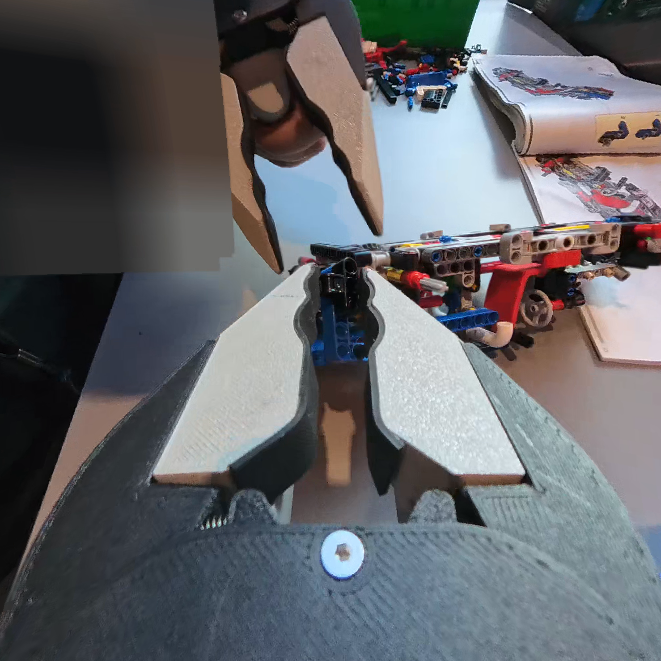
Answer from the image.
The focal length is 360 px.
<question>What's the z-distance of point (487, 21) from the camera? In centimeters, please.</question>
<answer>In camera coordinates, point (487, 21) has a depth of 59.1 cm.</answer>
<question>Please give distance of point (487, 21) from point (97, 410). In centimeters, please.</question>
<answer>As the crow flies, point (487, 21) to point (97, 410) is 81.6 cm.</answer>
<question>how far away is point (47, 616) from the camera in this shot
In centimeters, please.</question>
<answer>Point (47, 616) has a depth from the camera of 5.1 cm.</answer>
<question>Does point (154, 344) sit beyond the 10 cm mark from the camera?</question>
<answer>Yes</answer>
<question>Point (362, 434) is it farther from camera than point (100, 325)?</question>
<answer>No</answer>
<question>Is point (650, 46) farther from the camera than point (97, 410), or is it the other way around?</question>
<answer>Out of point (650, 46) and point (97, 410), the one further from the camera is point (650, 46).</answer>
